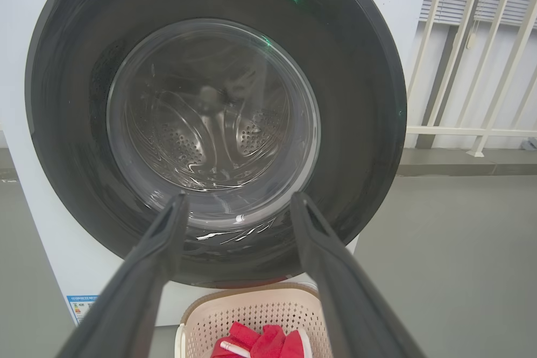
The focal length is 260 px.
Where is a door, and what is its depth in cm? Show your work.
Pixel: (72, 105)
Edge pixels: (29, 129), (405, 129)
Apparent span = 405 − 29 = 376 px
Real span ≈ 46.3 cm
Depth = focal length × real span ÷ apparent span = 260 × 46.3 ÷ 376 = 32.0 cm
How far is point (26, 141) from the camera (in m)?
0.36
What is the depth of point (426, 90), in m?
1.37
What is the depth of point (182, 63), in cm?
35.8
